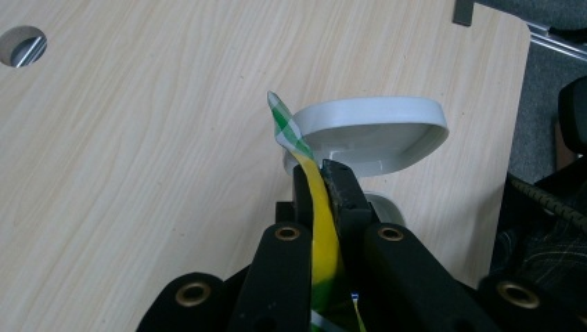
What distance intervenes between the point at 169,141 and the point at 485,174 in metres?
0.32

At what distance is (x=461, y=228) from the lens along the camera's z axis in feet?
0.95

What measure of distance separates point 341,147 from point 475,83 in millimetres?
256

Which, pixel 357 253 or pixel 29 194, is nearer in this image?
pixel 357 253

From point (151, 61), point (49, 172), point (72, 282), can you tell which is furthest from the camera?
point (151, 61)

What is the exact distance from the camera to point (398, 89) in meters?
0.32

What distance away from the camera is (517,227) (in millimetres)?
372

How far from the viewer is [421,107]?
11.8 centimetres

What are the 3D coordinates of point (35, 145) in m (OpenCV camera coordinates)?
(-0.249, -0.020, 0.287)

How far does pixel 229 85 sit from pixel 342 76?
0.398 feet

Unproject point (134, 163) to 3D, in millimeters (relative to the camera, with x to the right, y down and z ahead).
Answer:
(-153, -2, 288)

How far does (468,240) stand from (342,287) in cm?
26.3

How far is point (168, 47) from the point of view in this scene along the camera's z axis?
32.2cm

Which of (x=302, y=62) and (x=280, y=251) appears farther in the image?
(x=302, y=62)

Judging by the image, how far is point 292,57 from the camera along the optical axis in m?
0.33

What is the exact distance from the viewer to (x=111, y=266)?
26.3 cm

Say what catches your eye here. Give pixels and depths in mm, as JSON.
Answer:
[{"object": "white bowl", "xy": [374, 132], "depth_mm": 139}]

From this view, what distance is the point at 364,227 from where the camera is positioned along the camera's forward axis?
0.08 m
